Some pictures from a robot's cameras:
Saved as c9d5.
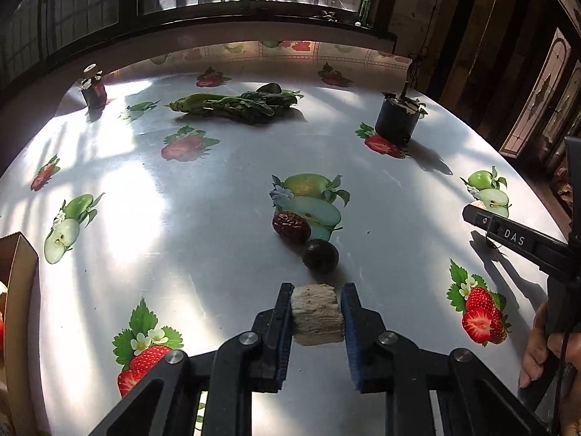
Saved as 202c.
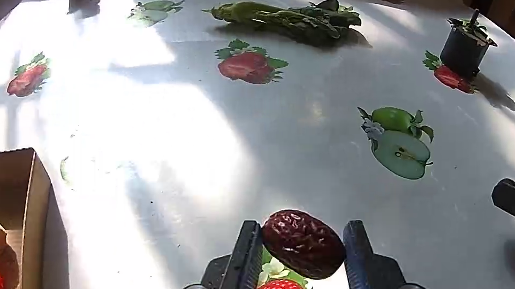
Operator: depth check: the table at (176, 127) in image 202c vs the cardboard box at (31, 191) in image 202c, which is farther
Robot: That's the table.
